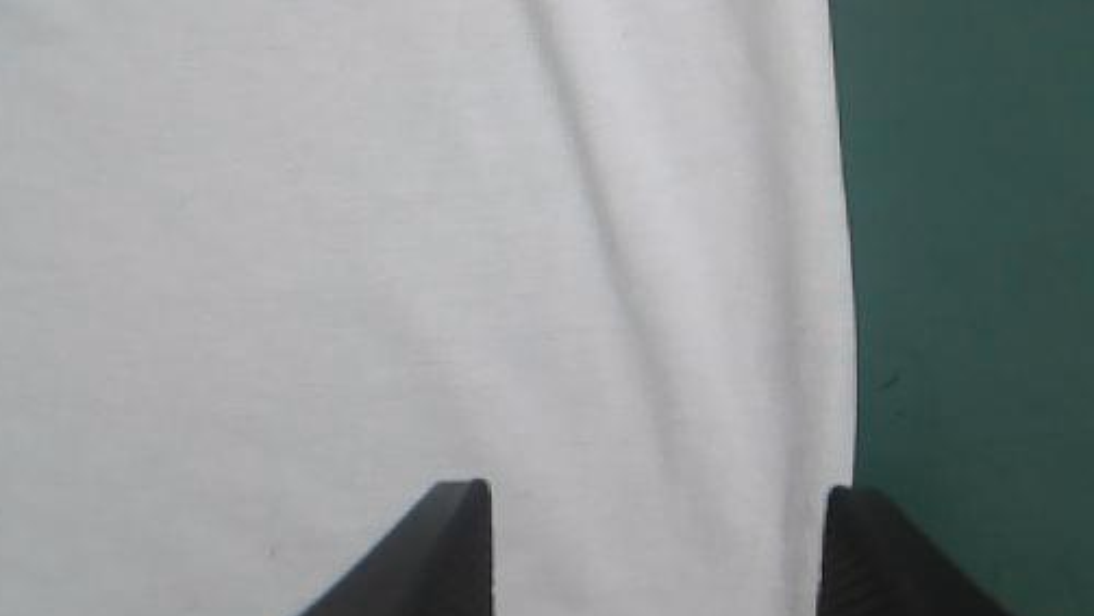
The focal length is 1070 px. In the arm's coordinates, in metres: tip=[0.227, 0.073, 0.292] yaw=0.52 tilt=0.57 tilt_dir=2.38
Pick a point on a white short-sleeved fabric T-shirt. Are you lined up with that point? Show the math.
White short-sleeved fabric T-shirt: at (396, 138)
Where the gripper would land: (767, 508)
Error right in the picture: about -0.125 m
Error up in the picture: about 0.120 m
Picture right, in the arm's axes = (cos(yaw), sin(yaw)) = (cos(0.52), sin(0.52)) = (0.868, 0.497)
Picture up, in the arm's axes = (-sin(yaw), cos(yaw)) = (-0.497, 0.868)
Move = error right * picture right + error up * picture up = -0.125 * (0.868, 0.497) + 0.120 * (-0.497, 0.868) = (-0.168, 0.042) m
New position = tip + move = (0.227, 0.073) + (-0.168, 0.042) = (0.059, 0.115) m
Distance to move = sqrt((-0.168)^2 + 0.042^2) = 0.173 m
Lined up (within 0.02 m)? 0.173 >= 0.02, so no
